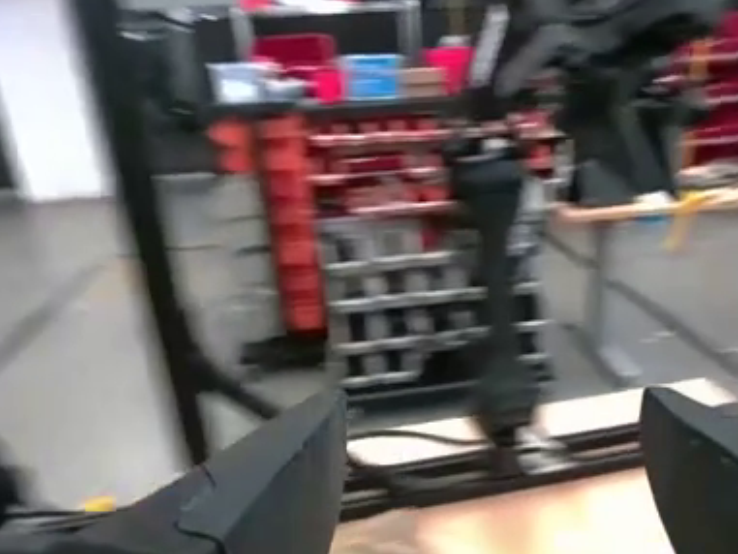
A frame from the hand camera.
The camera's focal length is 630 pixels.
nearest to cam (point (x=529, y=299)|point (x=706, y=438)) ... point (x=706, y=438)
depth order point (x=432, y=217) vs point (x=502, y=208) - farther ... point (x=432, y=217)
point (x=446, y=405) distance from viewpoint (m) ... 2.41
